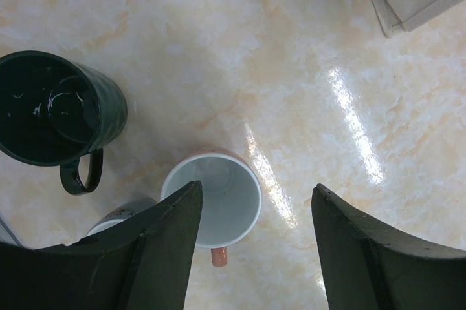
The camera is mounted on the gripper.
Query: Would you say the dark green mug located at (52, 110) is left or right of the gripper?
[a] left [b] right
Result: a
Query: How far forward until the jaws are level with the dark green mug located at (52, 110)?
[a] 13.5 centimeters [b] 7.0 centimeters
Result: a
